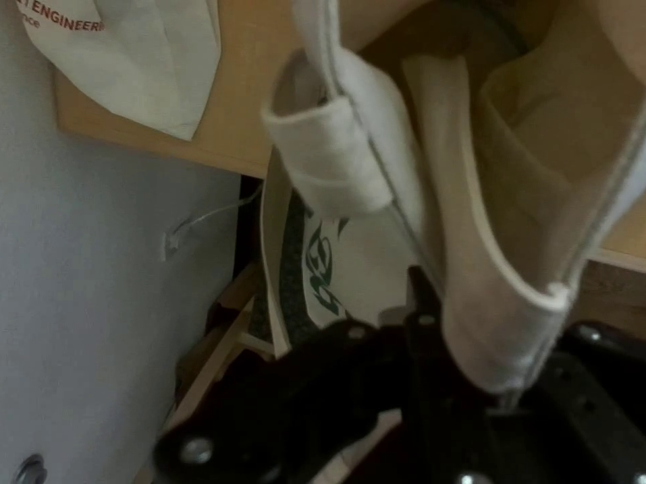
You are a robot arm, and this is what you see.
I'm trying to figure out if the bag at 498,336 or the wall at 46,269 is closer to the camera. Which?
A. the wall
B. the bag
B. the bag
I'm trying to figure out if the point at 8,21 or the point at 179,205 is closer to the camera. Which?
A. the point at 179,205
B. the point at 8,21
B. the point at 8,21
I'm trying to figure out if the point at 55,404 or the point at 40,83 is closer to the camera. Which?
A. the point at 40,83
B. the point at 55,404
A. the point at 40,83
I'm trying to figure out if the point at 39,449 or the point at 603,440 is closer to the camera. Which?
A. the point at 39,449
B. the point at 603,440
B. the point at 603,440
Depth of the point at 601,329 from the viewer?
A. 11.6 cm
B. 5.6 cm
A. 11.6 cm
Quick check: how far is the wall at 46,269 from the point at 55,404?
A. 25.6 cm
B. 13.3 cm
A. 25.6 cm
distance from the bag at 498,336 to the point at 601,329?
A. 4.2 cm
B. 6.9 cm
A. 4.2 cm
What is the direct line distance between the point at 603,440 and the point at 40,83?
A. 72.7 cm
B. 35.5 cm
C. 17.3 cm
D. 8.4 cm
A. 72.7 cm
